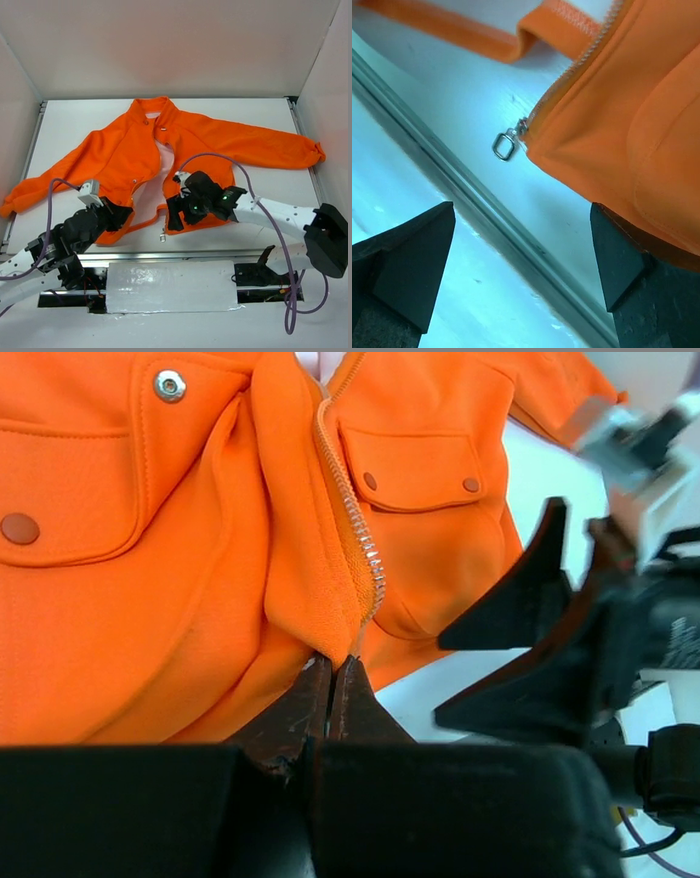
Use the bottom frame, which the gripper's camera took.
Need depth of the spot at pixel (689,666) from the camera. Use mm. 230 millimetres
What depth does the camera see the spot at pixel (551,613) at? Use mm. 301 millimetres
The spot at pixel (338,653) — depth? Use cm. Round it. 14 centimetres
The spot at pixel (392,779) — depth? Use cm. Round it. 3 centimetres
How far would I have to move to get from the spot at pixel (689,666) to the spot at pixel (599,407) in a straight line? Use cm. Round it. 13 centimetres
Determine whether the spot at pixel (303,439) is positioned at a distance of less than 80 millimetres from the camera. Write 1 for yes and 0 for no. 0
